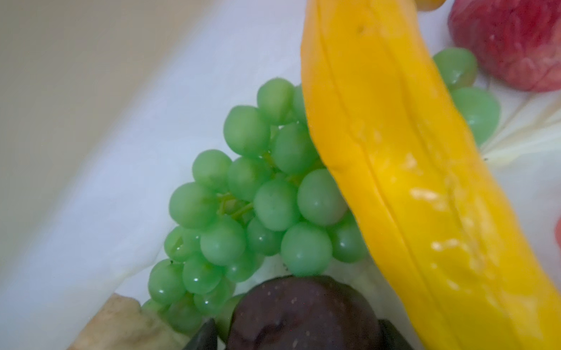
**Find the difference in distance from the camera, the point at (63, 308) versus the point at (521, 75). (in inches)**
3.8 inches

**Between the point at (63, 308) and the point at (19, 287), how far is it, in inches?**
3.2 inches

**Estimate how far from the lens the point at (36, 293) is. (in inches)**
8.5 inches

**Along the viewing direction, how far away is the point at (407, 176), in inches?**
2.1 inches

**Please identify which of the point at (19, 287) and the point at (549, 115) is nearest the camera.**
the point at (549, 115)

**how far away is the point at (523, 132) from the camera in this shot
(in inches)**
3.9 inches

